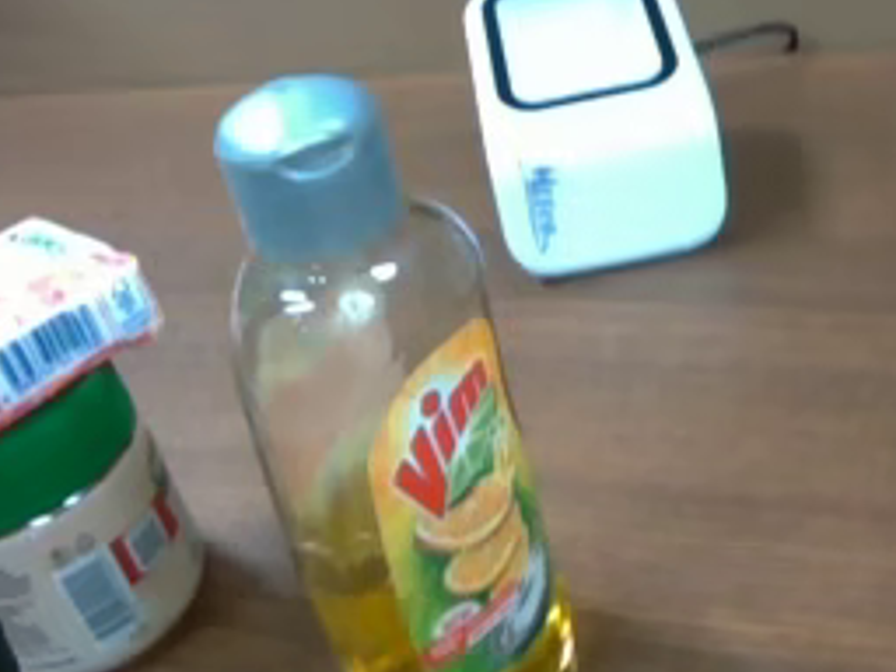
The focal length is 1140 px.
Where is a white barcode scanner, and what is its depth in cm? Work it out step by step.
Location: (603, 155)
Edge pixels: (485, 135), (708, 91)
Apparent size = sqrt((708 - 485)^2 + (135 - 91)^2) = 227 px
Real size ≈ 8.7 cm
Depth = focal length * real size / apparent size = 1140 * 8.7 / 227 = 43.7 cm
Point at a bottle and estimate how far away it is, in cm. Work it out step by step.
Location: (372, 379)
Edge pixels: (261, 447), (506, 388)
Apparent size = sqrt((506 - 261)^2 + (447 - 388)^2) = 252 px
Real size ≈ 5.2 cm
Depth = focal length * real size / apparent size = 1140 * 5.2 / 252 = 23.5 cm
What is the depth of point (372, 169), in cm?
21.0
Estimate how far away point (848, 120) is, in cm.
52.7
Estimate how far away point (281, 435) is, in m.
0.22
